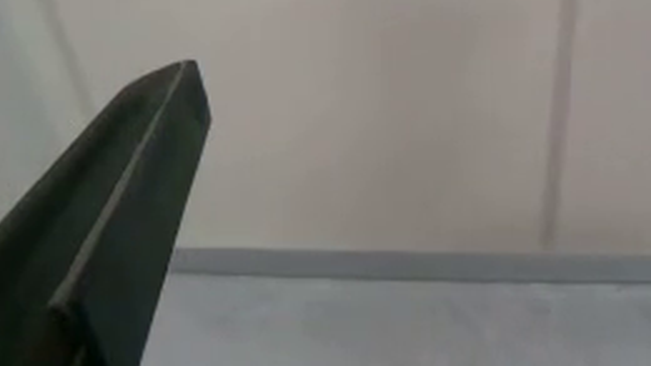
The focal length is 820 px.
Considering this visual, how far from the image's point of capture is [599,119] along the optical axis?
2.218 ft

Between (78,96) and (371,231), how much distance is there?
0.30 metres

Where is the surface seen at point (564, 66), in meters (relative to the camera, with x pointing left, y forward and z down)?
(-0.195, 0.641, -0.095)

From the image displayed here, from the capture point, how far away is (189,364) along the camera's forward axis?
2.908ft

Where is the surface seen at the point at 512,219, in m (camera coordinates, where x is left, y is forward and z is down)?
(-0.182, 0.778, 0.035)

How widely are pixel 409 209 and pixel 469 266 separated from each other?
0.482 feet

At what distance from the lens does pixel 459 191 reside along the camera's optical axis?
761mm

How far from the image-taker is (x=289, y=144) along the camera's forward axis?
0.74 m

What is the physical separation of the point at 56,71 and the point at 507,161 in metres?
0.40

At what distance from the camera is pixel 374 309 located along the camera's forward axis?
0.90 m

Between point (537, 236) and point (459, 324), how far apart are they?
0.470 ft

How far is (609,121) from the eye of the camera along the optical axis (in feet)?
2.21

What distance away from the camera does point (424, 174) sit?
75.0 cm

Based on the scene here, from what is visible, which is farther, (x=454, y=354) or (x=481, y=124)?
(x=454, y=354)

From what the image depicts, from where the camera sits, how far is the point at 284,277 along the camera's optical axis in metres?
0.94

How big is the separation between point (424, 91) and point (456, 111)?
0.04m

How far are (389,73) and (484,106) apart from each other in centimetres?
8.7

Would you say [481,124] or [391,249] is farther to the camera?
[391,249]

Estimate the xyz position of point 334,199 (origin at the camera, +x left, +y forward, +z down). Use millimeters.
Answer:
(-11, 787, 15)

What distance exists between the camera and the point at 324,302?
0.92 meters
